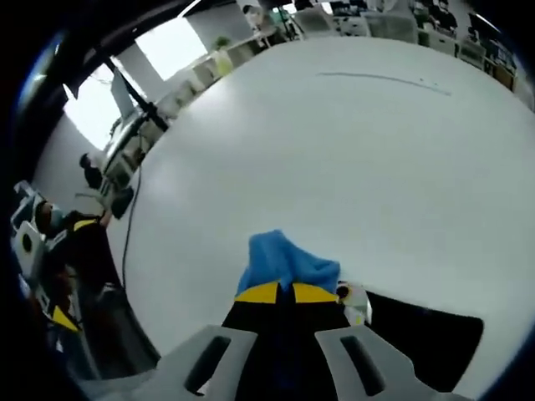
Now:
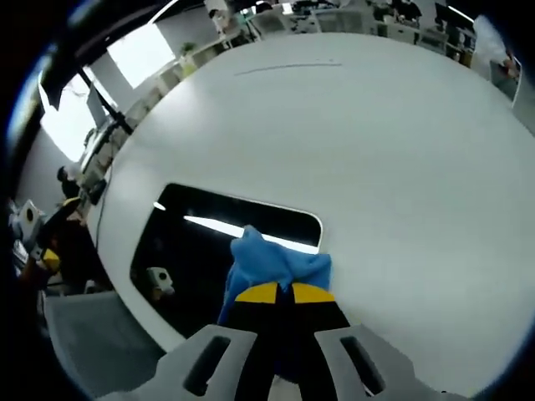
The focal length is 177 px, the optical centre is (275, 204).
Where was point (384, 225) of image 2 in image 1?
out of view
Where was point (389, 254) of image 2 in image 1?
out of view
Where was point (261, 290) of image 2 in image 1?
on the gripper
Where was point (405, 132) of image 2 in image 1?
out of view
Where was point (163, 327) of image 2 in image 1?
out of view
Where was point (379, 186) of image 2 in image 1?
out of view
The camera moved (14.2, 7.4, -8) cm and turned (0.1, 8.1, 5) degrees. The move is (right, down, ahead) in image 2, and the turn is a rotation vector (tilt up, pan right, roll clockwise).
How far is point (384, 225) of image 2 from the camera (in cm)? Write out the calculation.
Same point in image 1: out of view, so can't triangulate
Estimated depth ≈ 13.2 cm
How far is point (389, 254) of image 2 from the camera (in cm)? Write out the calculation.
Same point in image 1: out of view, so can't triangulate
Estimated depth ≈ 12.0 cm
